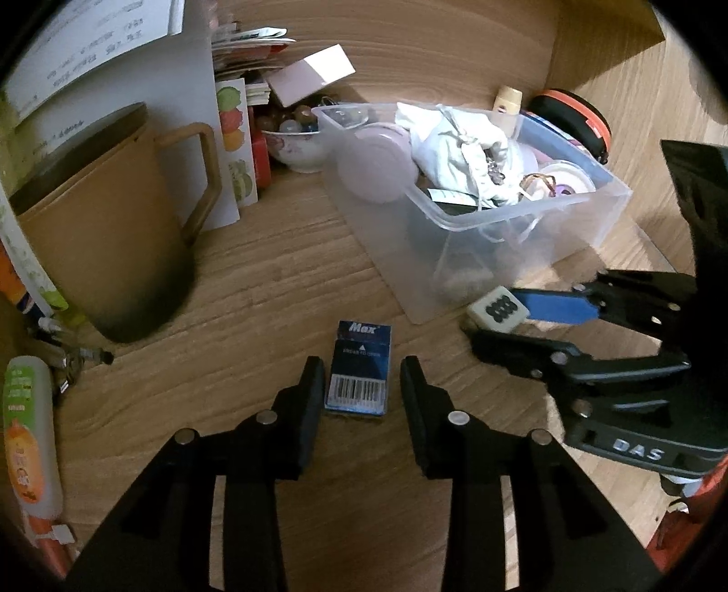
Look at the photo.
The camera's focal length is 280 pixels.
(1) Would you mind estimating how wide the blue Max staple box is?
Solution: 26 millimetres
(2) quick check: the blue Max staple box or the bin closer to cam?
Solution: The bin
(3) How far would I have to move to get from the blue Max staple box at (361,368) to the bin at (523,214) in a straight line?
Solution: 99 millimetres
